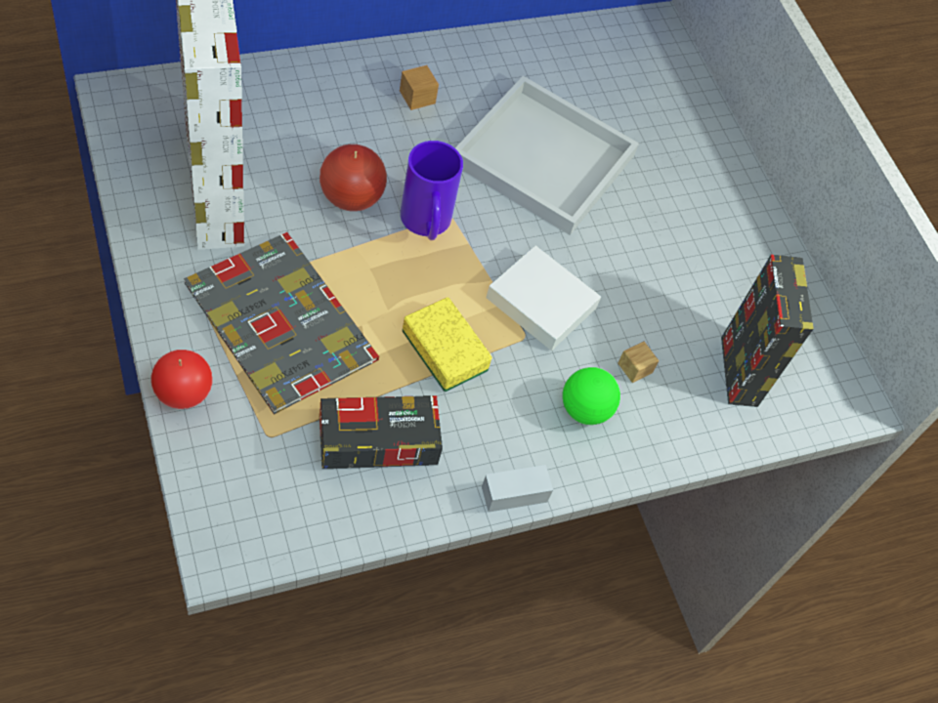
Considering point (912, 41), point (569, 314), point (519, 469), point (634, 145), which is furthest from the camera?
point (912, 41)

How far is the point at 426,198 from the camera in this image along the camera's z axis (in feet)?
4.809

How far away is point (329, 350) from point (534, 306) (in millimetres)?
251

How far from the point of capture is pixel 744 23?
1651 mm

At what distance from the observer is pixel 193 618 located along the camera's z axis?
6.865 ft

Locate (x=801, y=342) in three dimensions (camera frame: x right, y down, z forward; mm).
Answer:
(365, -10, 1344)

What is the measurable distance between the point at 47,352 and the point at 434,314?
116.6 cm

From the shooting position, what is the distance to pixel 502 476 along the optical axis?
52.58 inches

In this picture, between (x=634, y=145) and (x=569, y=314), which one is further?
(x=634, y=145)

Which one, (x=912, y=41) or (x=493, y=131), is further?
(x=912, y=41)

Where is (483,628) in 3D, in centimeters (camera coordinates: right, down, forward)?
(2.5, 48.8, 215.7)

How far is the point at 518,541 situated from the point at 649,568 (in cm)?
24.8

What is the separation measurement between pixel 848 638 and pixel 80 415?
1.472 meters

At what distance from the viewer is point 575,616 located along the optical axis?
2.193 meters

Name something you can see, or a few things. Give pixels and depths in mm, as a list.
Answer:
- box (379, 432): 1327 mm

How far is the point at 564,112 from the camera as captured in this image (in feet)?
5.447

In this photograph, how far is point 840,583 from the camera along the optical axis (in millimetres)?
2304

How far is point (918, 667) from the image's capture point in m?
2.238
